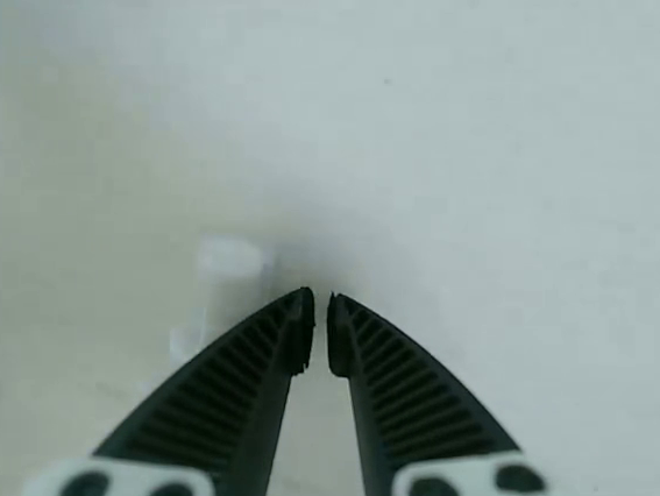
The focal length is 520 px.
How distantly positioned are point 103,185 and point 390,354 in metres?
0.09

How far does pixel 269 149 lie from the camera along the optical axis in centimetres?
14.0

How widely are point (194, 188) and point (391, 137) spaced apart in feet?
0.18

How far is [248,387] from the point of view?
0.10 m

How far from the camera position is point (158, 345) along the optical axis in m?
0.16

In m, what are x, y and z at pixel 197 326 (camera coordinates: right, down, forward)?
(-0.040, 0.024, 0.160)

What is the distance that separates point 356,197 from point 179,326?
2.63 inches

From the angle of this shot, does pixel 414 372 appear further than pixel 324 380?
No

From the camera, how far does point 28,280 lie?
0.514 ft

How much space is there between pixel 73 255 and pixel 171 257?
2.8 centimetres

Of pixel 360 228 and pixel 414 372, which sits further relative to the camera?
pixel 360 228

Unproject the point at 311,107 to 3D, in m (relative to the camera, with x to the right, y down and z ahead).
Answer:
(-0.005, -0.036, 0.136)

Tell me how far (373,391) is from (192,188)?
78mm

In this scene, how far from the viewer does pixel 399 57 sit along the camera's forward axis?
0.13 metres

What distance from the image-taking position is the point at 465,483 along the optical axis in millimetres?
75

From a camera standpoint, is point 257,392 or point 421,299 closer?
point 257,392

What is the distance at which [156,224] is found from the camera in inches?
5.86

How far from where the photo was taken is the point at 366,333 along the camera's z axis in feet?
0.38

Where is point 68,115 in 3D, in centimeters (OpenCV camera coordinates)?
(-6.8, -3.4, 13.9)

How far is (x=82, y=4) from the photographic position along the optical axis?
0.424 ft

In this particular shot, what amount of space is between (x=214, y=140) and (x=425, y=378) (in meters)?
0.08
